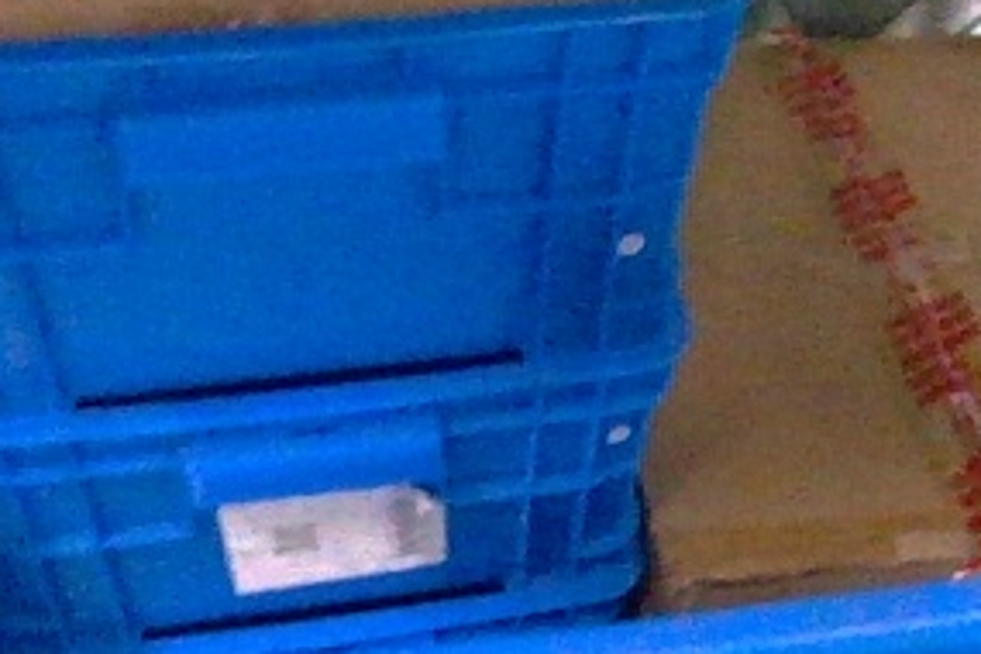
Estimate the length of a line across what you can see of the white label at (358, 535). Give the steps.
Actual size ≈ 9.6 cm
Edges: (224, 551), (446, 525)
Size in the image = √((446 - 224)² + (551 - 525)²) = 224 px
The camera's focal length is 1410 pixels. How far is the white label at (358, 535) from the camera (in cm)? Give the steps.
Depth = focal length · actual size / size in the image = 1410 · 9.6 / 224 = 60.4 cm
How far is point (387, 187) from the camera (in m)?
0.487
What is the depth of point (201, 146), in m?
0.446
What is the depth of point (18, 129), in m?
0.439
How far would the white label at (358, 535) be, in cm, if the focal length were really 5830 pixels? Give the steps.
Depth = focal length · actual size / size in the image = 5830 · 9.6 / 224 = 249.9 cm
